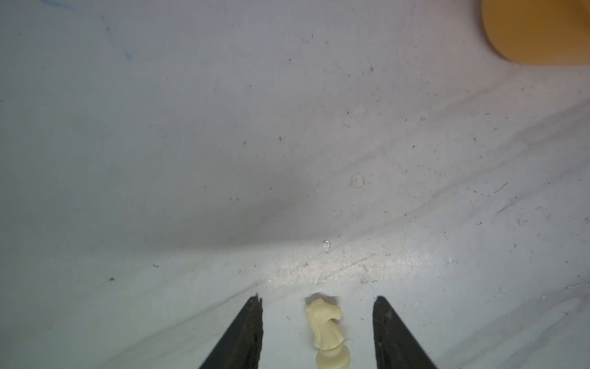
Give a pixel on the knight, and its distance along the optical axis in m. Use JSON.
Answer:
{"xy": [327, 335], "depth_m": 0.156}

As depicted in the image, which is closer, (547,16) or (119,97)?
(547,16)

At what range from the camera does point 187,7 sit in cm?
14.3

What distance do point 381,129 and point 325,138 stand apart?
4.1cm

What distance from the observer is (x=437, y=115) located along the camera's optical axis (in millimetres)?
156

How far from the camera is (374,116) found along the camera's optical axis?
15.4cm

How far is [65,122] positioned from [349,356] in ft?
0.765

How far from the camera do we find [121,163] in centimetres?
15.2

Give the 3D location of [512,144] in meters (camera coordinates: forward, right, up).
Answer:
(0.160, 0.168, 0.029)

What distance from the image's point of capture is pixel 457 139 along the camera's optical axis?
6.22 inches

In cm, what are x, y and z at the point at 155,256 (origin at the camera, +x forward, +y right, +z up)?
(15.9, -9.3, -4.5)

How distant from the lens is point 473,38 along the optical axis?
0.150 meters

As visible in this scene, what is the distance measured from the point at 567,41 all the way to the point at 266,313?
0.237 m

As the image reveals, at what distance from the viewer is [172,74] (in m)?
0.147

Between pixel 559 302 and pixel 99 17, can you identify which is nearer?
pixel 99 17

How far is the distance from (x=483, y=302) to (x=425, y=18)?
0.209m

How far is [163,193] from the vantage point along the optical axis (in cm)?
15.5

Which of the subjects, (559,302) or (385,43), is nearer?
(385,43)
